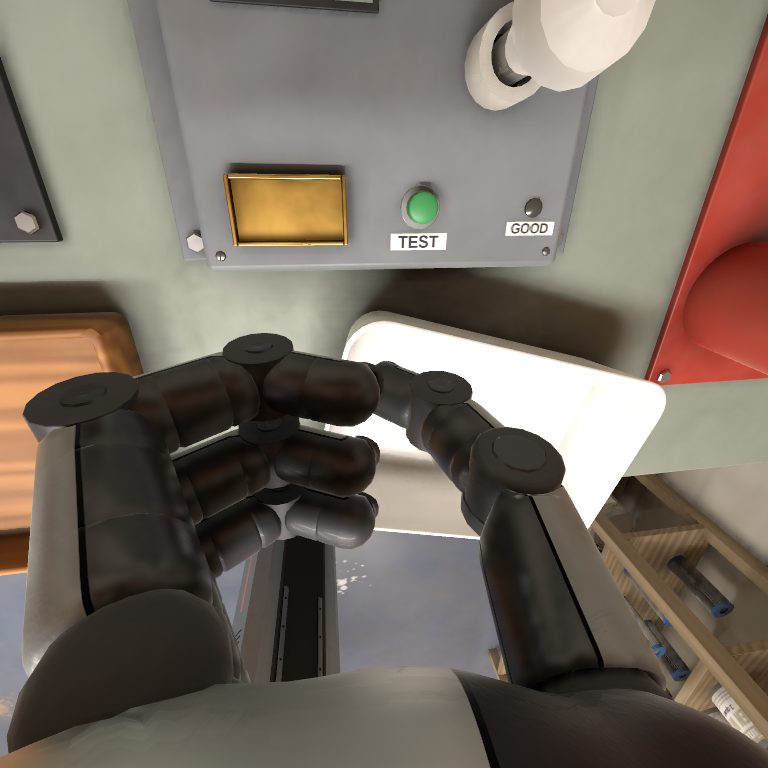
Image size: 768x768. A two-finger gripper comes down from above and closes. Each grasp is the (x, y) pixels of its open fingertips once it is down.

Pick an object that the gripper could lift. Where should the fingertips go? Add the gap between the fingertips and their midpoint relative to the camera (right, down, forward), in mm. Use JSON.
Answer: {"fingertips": [[416, 238], [423, 174]], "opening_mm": 43, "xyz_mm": [27, -130, 280]}

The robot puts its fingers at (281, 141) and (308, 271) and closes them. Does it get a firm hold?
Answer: Yes

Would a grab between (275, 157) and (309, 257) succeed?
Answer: Yes

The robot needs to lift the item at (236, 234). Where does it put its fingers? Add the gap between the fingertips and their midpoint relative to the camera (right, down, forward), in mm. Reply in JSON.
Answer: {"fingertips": [[285, 156], [294, 260]], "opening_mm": 67, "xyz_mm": [-67, -122, 268]}

